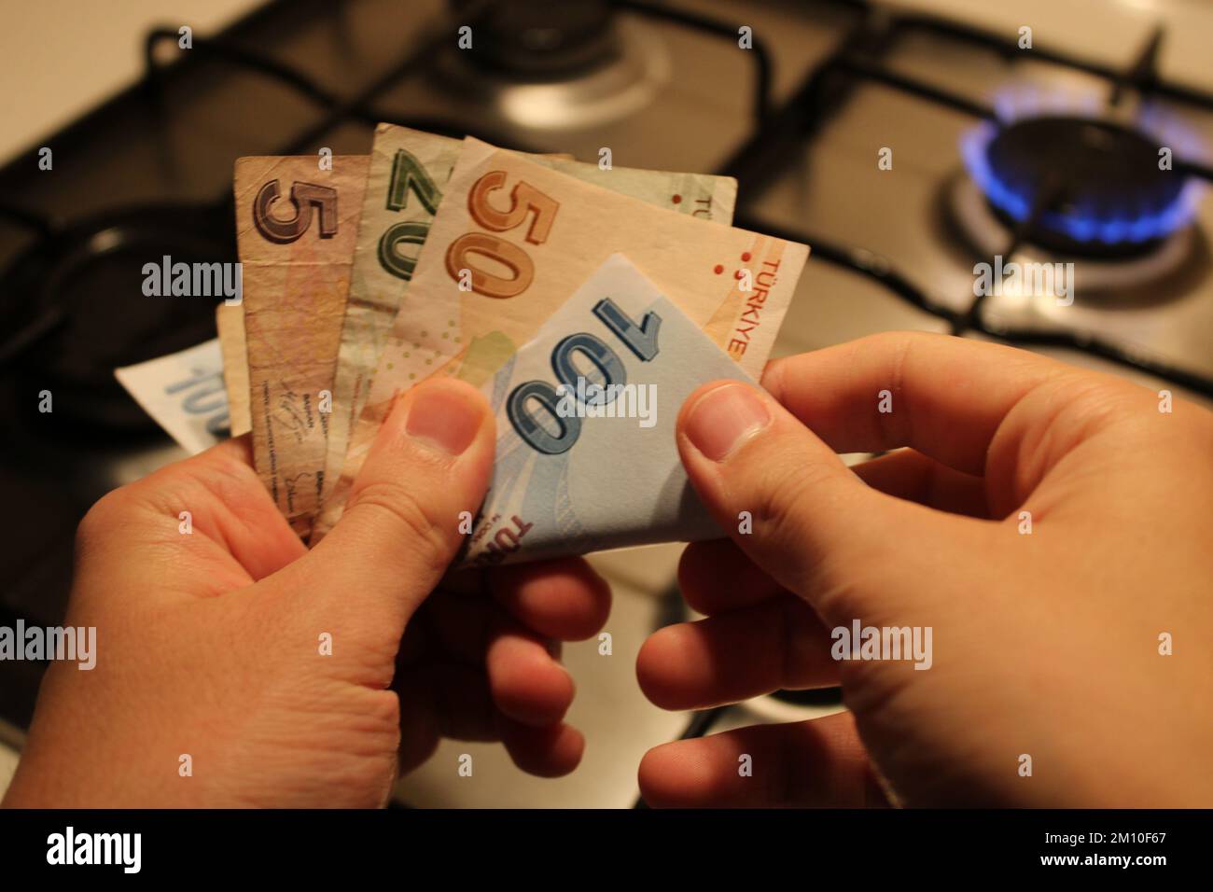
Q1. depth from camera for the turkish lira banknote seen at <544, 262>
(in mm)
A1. 314 mm.

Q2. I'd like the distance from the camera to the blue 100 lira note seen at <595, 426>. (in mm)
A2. 308 mm.

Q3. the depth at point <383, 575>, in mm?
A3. 280 mm.

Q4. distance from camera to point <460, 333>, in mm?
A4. 313 mm.

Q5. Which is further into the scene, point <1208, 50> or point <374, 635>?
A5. Point <1208, 50>.

